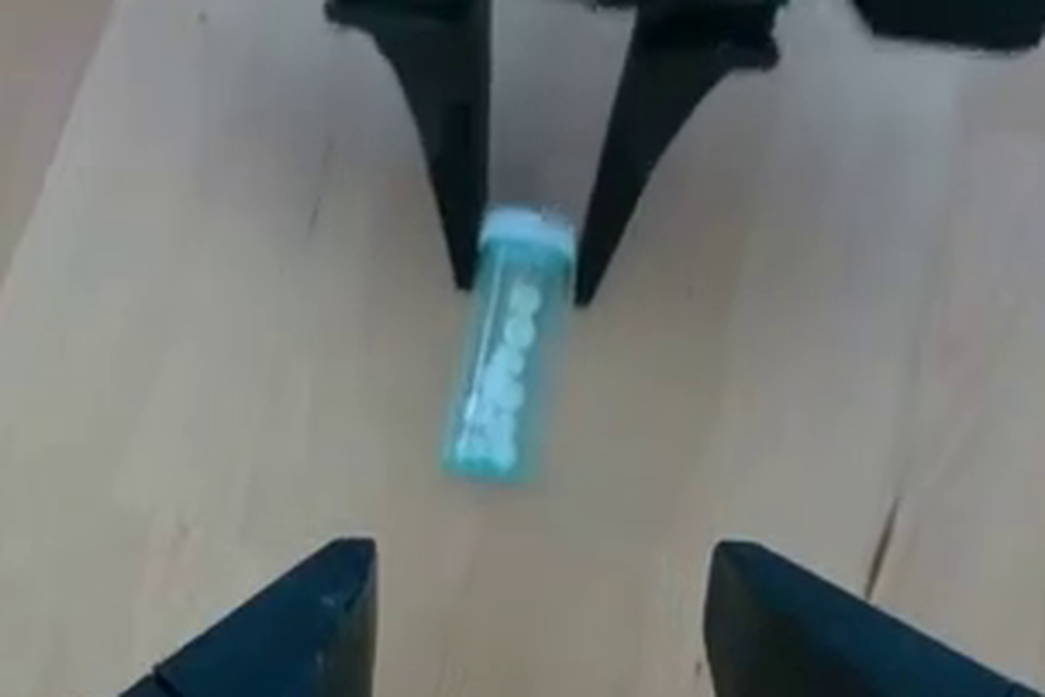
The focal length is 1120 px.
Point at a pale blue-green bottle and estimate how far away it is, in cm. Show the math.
Position in the image: (525, 243)
Edges: (489, 478), (535, 212)
Size in the image = √((535 − 489)² + (478 − 212)²) = 270 px
Actual size ≈ 6.3 cm
Depth = focal length × actual size / size in the image = 1120 × 6.3 / 270 = 26.1 cm
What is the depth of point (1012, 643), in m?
0.273
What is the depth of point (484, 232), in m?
0.263
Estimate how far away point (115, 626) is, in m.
0.279
